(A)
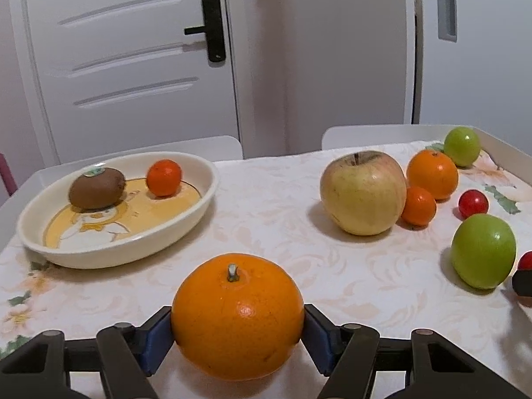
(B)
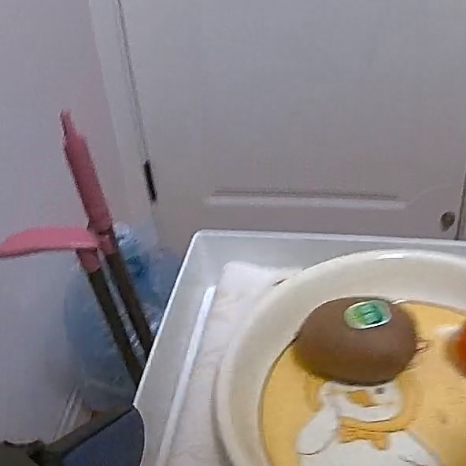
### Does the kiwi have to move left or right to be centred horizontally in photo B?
Left

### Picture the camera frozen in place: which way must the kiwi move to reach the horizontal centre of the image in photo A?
Right

